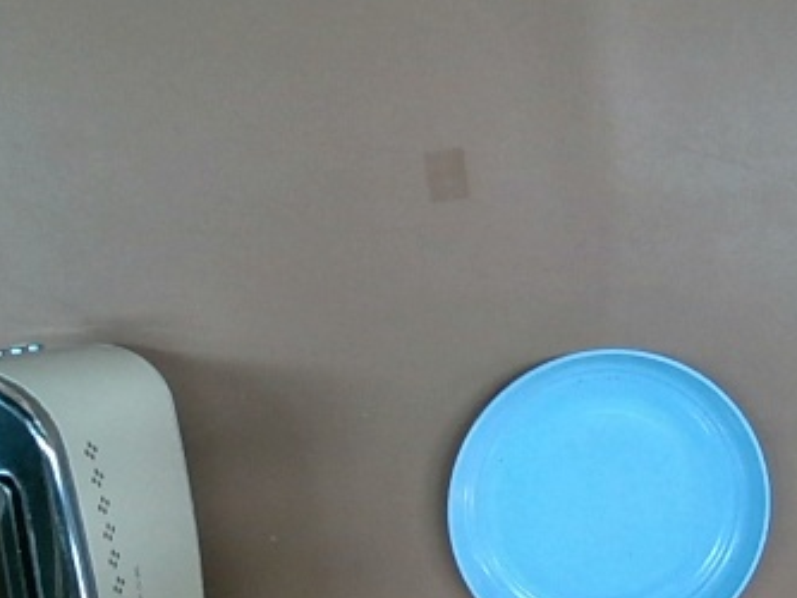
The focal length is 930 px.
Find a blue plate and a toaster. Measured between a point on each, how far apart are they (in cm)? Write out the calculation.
Blue plate: at (611, 477), depth ≈ 58.2 cm
Toaster: at (17, 477), depth ≈ 39.6 cm
Difference in the image plane ≈ 28.1 cm
Depth difference = 58.2 - 39.6 = 18.6 cm
Distance = √(difference in the image plane² + depth difference²) = √(28.1² + 18.6²) = 33.7 cm
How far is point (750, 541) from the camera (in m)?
0.579
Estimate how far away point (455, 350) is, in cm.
57.4
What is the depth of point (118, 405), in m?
0.475
